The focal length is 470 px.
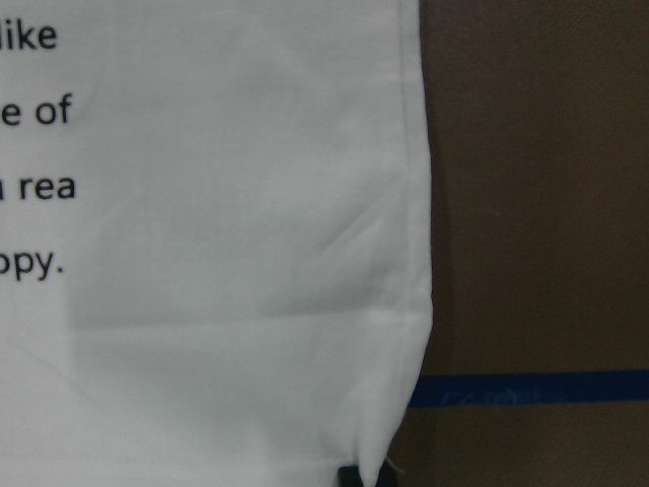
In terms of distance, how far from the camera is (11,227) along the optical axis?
0.471 ft

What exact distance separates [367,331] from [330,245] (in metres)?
0.029

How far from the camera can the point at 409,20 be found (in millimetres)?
139

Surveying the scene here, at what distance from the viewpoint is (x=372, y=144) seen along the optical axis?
142mm

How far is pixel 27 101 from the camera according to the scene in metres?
0.140

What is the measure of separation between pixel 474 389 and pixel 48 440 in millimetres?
138

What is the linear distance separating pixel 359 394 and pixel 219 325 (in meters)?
0.048

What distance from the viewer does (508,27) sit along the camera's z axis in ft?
0.460

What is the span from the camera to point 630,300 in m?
0.147

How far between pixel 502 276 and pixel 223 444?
102mm

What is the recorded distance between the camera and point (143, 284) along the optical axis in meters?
0.146

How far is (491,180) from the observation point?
0.471 ft

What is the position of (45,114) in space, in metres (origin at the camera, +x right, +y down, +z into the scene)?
(-0.085, -0.039, 0.141)

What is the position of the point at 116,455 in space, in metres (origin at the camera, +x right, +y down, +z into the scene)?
(-0.067, 0.068, 0.150)

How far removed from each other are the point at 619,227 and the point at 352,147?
3.39 inches

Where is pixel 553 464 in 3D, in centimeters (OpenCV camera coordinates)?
(7.3, 7.2, 15.1)

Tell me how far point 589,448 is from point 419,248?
0.086 m

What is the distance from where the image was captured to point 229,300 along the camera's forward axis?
0.146 m
